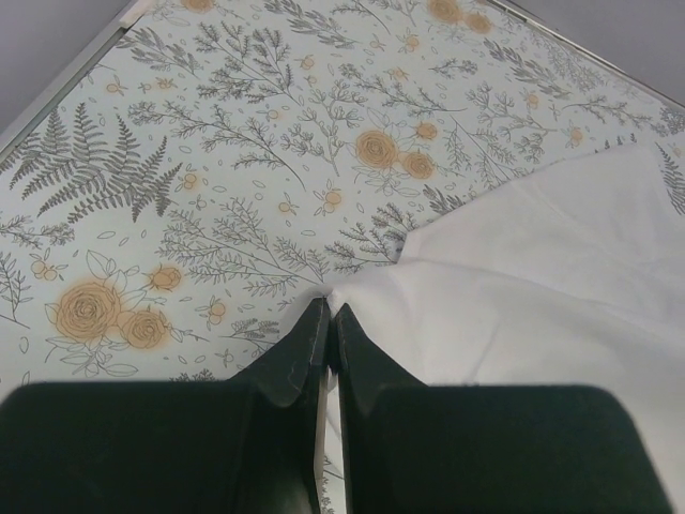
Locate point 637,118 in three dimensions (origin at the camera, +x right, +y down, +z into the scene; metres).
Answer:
(0.331, -0.156, 0.452)

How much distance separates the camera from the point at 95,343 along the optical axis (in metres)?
0.287

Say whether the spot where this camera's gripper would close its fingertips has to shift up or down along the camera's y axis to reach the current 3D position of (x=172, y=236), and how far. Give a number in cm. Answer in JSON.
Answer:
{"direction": "up", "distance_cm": 3.7}

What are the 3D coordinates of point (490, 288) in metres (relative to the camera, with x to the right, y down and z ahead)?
(0.132, 0.023, 0.352)

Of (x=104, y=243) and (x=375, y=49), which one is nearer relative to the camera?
(x=104, y=243)

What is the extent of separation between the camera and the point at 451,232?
14.36 inches

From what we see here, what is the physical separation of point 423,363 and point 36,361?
0.891 feet

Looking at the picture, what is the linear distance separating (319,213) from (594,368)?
265 millimetres

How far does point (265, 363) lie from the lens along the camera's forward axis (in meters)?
0.090

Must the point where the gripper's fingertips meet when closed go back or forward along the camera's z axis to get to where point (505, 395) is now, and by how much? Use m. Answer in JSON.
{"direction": "back", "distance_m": 0.116}

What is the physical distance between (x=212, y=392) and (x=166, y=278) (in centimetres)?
29.8

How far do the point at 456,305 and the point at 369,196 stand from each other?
0.382 ft

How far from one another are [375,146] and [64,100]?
0.262 m

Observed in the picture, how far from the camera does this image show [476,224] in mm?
372

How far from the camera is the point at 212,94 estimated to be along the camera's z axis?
364mm

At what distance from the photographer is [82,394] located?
3.3cm

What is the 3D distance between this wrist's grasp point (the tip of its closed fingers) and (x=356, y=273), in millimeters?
188

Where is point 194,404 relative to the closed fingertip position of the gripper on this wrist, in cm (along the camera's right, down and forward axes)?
(-1.0, -0.7, -11.7)

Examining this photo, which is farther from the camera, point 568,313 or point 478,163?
point 478,163

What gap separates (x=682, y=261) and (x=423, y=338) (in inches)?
11.22

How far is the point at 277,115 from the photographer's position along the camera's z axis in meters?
0.370

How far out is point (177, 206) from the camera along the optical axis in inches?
12.89

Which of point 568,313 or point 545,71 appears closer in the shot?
point 568,313

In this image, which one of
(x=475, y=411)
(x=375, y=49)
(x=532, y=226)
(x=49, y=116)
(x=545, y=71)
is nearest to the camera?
(x=475, y=411)

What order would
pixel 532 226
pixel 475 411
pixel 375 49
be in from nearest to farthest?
pixel 475 411
pixel 532 226
pixel 375 49

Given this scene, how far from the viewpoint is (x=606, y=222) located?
400 millimetres

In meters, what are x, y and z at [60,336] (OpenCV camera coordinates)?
(-0.187, 0.052, 0.284)
